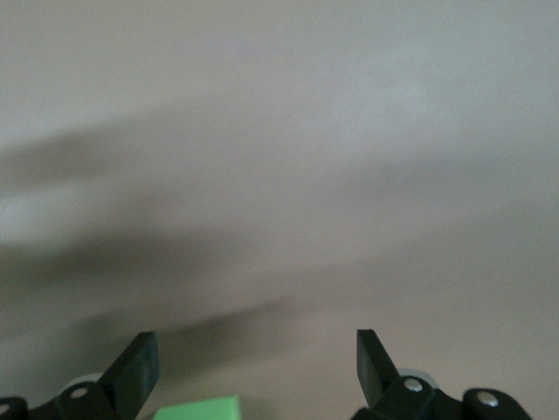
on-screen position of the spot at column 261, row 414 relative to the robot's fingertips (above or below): below
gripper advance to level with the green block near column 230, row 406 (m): 0.082
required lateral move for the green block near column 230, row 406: left
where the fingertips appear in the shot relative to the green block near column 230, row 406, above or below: above
